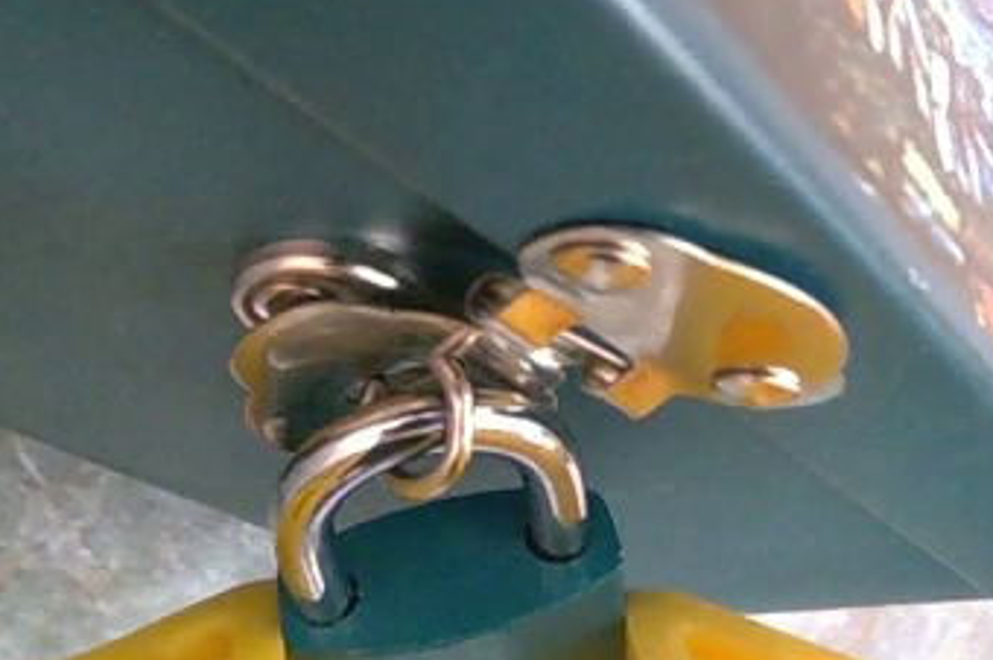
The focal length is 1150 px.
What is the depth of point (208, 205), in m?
0.069
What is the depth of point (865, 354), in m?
0.067
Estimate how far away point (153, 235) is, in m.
0.073
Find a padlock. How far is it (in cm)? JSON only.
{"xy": [454, 629], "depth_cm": 7.7}
